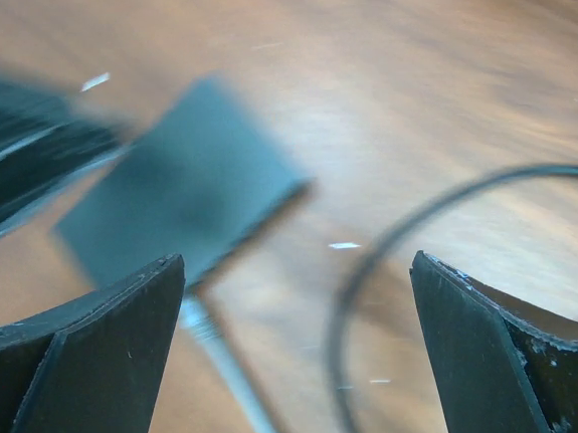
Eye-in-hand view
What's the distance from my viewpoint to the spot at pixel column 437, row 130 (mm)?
The spot at pixel column 437, row 130 sits about 247 millimeters away.
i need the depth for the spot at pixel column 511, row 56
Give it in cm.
Maybe 24 centimeters.
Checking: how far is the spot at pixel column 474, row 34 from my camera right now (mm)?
About 246 millimeters.
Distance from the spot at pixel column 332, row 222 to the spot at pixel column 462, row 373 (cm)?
It's about 16 centimeters.
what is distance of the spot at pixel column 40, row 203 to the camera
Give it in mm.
About 162 millimeters from the camera.
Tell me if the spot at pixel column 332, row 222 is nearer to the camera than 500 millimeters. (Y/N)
Y
